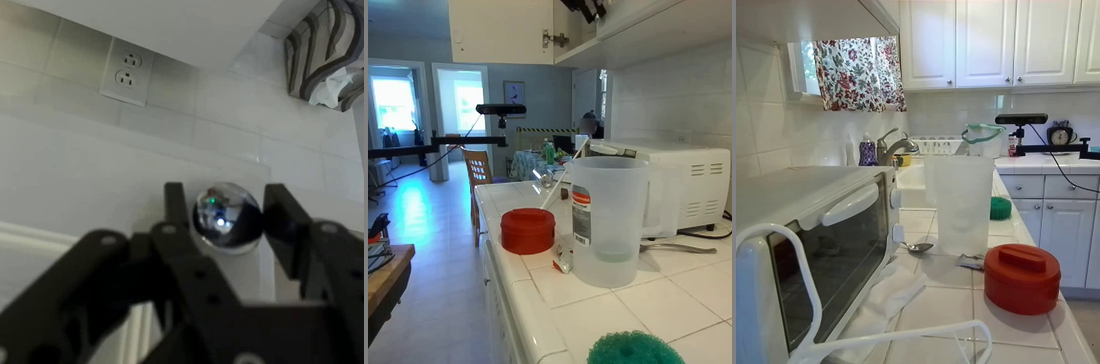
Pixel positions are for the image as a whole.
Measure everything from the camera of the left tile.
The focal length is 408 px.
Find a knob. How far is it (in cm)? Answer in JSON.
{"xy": [226, 217], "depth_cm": 16.9}
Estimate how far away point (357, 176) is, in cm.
67.7
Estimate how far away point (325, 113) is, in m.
0.715
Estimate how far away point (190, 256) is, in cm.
10.5
